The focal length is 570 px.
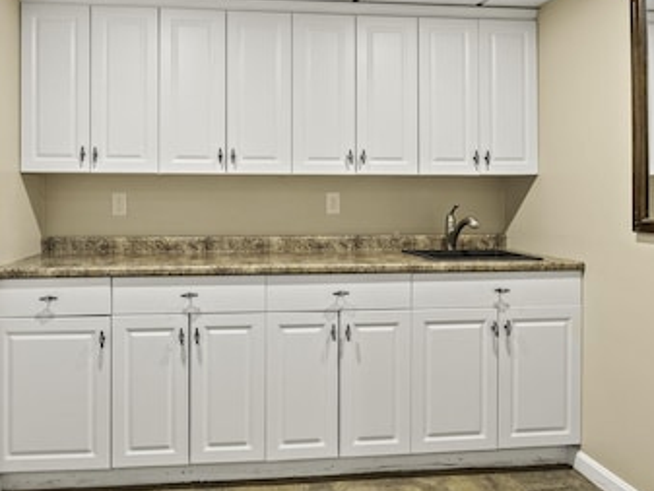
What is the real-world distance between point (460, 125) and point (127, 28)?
174 cm

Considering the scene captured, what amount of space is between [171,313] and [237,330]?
29cm

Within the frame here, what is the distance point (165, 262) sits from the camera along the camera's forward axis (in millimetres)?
2628

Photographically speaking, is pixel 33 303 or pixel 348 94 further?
pixel 348 94

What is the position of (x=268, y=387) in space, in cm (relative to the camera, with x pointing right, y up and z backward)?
(-26, -61, -253)

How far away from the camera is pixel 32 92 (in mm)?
2526

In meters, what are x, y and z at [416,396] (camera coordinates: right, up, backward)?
(0.39, -0.67, -2.66)

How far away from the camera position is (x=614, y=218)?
2.50 meters

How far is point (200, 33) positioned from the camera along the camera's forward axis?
2.67 meters

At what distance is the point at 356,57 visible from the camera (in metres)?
2.85

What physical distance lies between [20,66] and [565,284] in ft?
8.95

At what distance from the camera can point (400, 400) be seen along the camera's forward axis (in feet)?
8.69

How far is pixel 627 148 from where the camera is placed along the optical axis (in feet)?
7.83

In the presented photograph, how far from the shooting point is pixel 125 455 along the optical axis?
2.42 m

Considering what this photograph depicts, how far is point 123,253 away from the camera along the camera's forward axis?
294 cm

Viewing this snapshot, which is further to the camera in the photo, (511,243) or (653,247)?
(511,243)

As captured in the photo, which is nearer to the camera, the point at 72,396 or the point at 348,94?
the point at 72,396

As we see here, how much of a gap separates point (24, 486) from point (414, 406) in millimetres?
1709

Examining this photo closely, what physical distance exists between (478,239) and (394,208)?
19.9 inches

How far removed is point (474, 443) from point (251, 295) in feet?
3.99

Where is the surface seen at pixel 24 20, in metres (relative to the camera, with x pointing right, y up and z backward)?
(-1.43, 1.06, -2.50)
